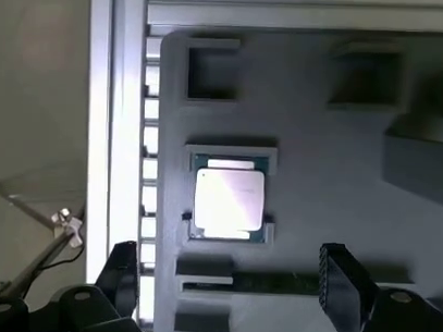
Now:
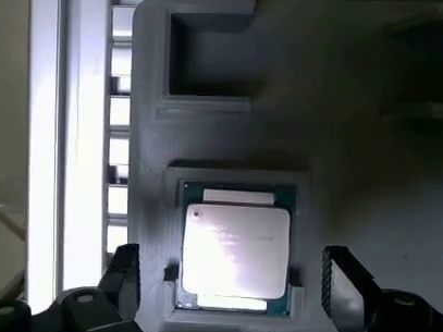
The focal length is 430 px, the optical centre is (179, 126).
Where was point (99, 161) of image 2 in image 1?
[137, 143]
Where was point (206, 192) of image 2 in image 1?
[209, 161]
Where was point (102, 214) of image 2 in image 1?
[139, 179]
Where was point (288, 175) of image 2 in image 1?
[264, 150]
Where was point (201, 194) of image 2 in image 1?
[207, 162]
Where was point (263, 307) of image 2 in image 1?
[247, 237]
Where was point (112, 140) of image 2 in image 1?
[146, 128]
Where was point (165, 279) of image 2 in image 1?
[183, 219]
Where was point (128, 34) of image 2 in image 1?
[157, 56]
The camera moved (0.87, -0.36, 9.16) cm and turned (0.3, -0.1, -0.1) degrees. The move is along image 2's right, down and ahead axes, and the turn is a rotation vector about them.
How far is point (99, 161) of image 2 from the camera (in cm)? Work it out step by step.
In image 1: (137, 143)
Lens distortion: small
Without the rotation = (137, 143) rotated by (-0.3, 0.1, 0.1) degrees = (138, 145)
Parallax in x = 138 − 99 = 39 px
Pixels from centre = 138 − 179 = -41 px
Depth = (focal length × move right − pixels from centre × move ahead) / parallax = (430 × 0.87 − (-41) × 9.16) / 39 = (374.1 − (-375.56)) / 39 = 749.66 / 39 = 19.2 cm
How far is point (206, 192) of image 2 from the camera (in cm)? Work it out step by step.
In image 1: (209, 161)
Lens distortion: small
Without the rotation = (209, 161) rotated by (-0.3, 0.1, 0.1) degrees = (210, 163)
Parallax in y = 163 − 192 = -29 px
Pixels from centre = 163 − 126 = 37 px
Depth = (focal length × move down − pixels from centre × move ahead) / parallax = (430 × (-0.36) − 37 × 9.16) / (-29) = (-154.8 − 338.92) / (-29) = -493.72 / (-29) = 17.0 cm
